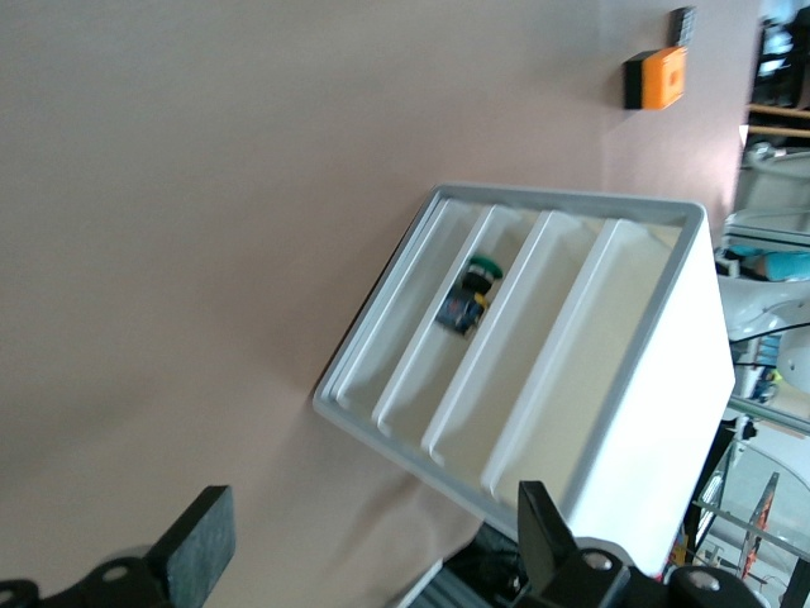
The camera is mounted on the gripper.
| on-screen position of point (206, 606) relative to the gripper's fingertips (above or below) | below |
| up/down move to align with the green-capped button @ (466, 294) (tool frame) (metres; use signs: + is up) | 0.049 |
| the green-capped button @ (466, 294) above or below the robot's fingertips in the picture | above |
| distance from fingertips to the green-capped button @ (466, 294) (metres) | 0.331 |
